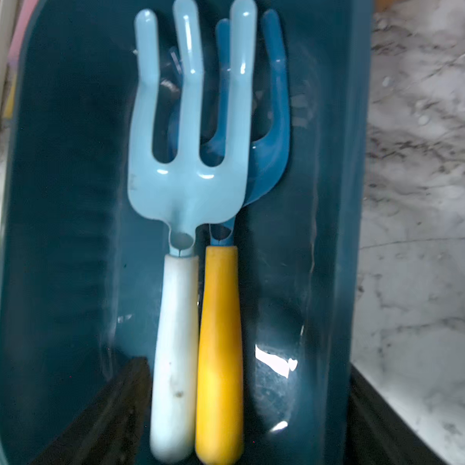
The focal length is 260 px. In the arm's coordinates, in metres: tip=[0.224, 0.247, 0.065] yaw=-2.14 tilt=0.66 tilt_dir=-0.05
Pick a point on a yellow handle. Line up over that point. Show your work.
Yellow handle: pixel (219, 441)
Spot straight below the gripper: (268, 336)
Error right in the picture: about -0.012 m
Error up in the picture: about -0.030 m
Picture right, in the arm's axes = (cos(yaw), sin(yaw)) = (cos(-2.14), sin(-2.14)) = (-0.539, -0.842)
Picture up, in the arm's axes = (-sin(yaw), cos(yaw)) = (0.842, -0.539)
Move = error right * picture right + error up * picture up = -0.012 * (-0.539, -0.842) + (-0.030) * (0.842, -0.539) = (-0.019, 0.026) m
Target = tip + move = (0.224, 0.247) + (-0.019, 0.026) = (0.205, 0.273) m
Length of the move = sqrt((-0.019)^2 + 0.026^2) = 0.032 m
Lined up before moving (within 0.02 m)? 0.032 >= 0.02, so no
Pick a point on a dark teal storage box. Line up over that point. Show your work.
Dark teal storage box: pixel (81, 252)
Spot straight below the gripper: (268, 336)
Error right in the picture: about -0.105 m
Error up in the picture: about 0.041 m
Picture right, in the arm's axes = (cos(yaw), sin(yaw)) = (cos(-2.14), sin(-2.14)) = (-0.539, -0.842)
Picture up, in the arm's axes = (-sin(yaw), cos(yaw)) = (0.842, -0.539)
Move = error right * picture right + error up * picture up = -0.105 * (-0.539, -0.842) + 0.041 * (0.842, -0.539) = (0.091, 0.066) m
Target = tip + move = (0.224, 0.247) + (0.091, 0.066) = (0.315, 0.313) m
Length of the move = sqrt(0.091^2 + 0.066^2) = 0.112 m
Lined up before moving (within 0.02 m)? 0.112 >= 0.02, so no
